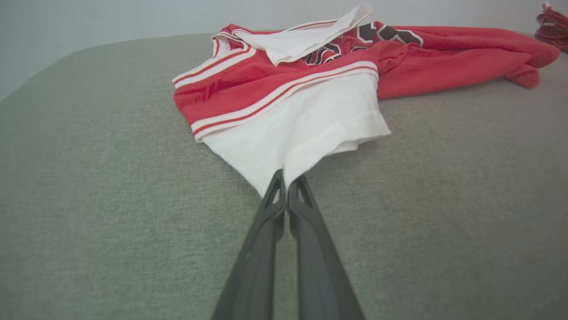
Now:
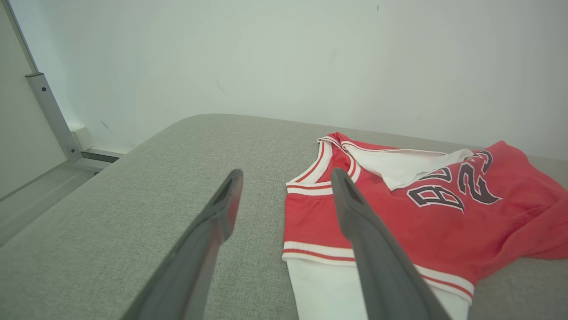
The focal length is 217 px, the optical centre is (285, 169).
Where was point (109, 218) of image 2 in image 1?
out of view
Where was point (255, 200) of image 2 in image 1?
[139, 117]
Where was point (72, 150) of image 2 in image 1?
out of view
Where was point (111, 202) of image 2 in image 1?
out of view
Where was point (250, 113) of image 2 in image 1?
[147, 40]
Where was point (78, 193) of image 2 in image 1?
out of view
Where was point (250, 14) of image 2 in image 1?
out of view
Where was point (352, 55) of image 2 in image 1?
out of view
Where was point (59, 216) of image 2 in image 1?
out of view
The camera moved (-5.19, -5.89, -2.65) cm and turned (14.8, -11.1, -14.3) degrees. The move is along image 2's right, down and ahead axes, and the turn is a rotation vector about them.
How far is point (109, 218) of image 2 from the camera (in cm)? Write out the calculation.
In image 1: out of view, so can't triangulate
Estimated depth ≈ 23.6 cm
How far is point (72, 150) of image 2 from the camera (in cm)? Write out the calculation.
In image 1: out of view, so can't triangulate
Estimated depth ≈ 77.1 cm
